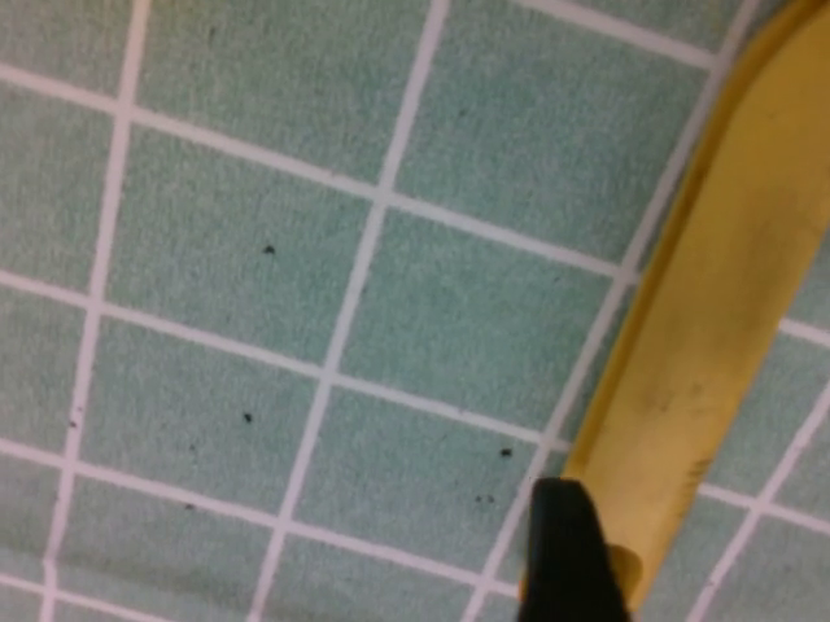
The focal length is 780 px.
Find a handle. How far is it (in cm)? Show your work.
Pixel: (707, 337)
Edges: (650, 268), (777, 327)
Span in the image = sqrt((777 - 650)^2 + (327 - 268)^2) = 140 px
Actual span: about 2.5 cm
Depth = focal length * actual span / span in the image = 780 * 2.5 / 140 = 13.9 cm
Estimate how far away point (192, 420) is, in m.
0.168
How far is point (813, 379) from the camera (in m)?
0.159
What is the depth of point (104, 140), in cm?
14.4
